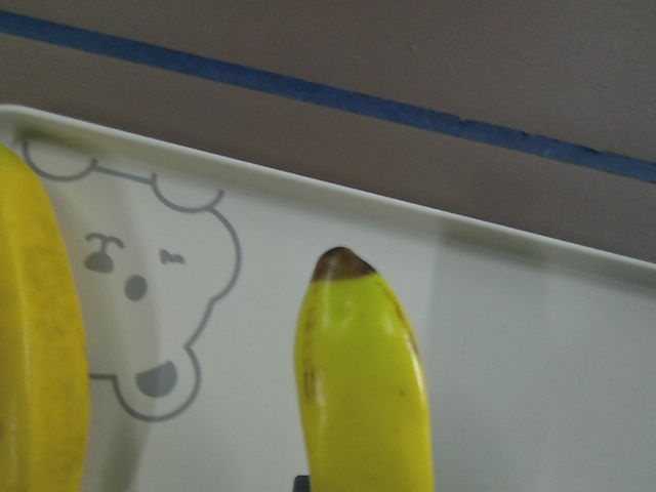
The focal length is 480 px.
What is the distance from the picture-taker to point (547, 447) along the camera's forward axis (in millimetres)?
204

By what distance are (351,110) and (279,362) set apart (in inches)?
4.57

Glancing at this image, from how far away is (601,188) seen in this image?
0.221 metres

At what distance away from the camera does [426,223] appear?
0.685 feet

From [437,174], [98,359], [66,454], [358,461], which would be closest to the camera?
[358,461]

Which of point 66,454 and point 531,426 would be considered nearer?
point 66,454

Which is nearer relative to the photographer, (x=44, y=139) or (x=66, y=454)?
(x=66, y=454)

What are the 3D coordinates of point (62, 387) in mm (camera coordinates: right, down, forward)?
(-91, 48, 163)

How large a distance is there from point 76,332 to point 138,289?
3.1 centimetres

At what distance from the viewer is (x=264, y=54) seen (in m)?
0.216

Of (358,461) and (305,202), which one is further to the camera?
(305,202)

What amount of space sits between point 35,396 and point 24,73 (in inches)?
5.54

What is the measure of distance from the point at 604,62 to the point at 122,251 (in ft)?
0.785

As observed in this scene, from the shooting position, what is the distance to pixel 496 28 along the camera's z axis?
0.743 ft

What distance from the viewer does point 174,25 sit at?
0.215m

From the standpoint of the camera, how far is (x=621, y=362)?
21.0cm

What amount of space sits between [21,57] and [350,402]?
20.6 centimetres

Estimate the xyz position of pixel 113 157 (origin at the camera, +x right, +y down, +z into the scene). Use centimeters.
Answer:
(-9.2, -3.9, 20.4)

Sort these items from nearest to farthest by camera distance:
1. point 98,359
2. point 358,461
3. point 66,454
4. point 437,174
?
point 358,461, point 66,454, point 98,359, point 437,174

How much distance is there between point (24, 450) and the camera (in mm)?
150

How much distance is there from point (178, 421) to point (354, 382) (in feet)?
0.344

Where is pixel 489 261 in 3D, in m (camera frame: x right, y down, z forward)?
(0.071, 0.006, 0.211)

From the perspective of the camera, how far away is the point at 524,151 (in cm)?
22.0
